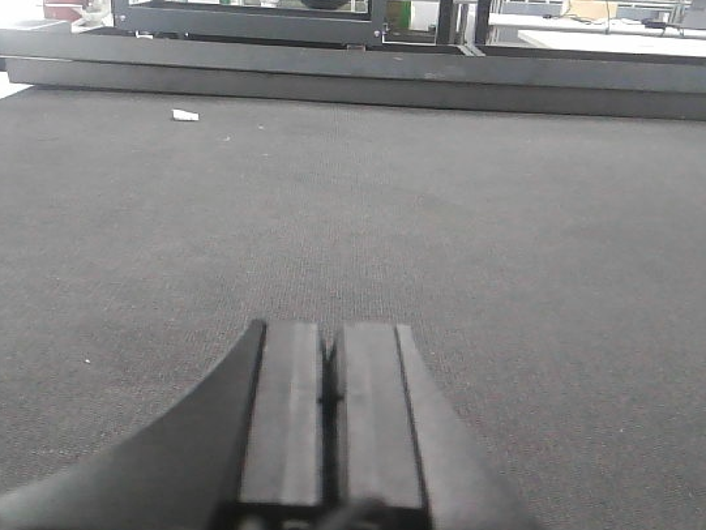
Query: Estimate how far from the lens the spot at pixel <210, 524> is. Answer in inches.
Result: 2.5 inches
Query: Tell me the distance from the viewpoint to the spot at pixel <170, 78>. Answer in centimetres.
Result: 91.5 centimetres
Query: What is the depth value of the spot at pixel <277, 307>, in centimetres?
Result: 40.6 centimetres
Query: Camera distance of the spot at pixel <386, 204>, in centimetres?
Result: 58.4 centimetres
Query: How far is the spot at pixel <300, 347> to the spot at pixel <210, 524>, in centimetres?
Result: 4.4 centimetres
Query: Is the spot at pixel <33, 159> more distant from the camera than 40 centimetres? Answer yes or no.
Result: yes
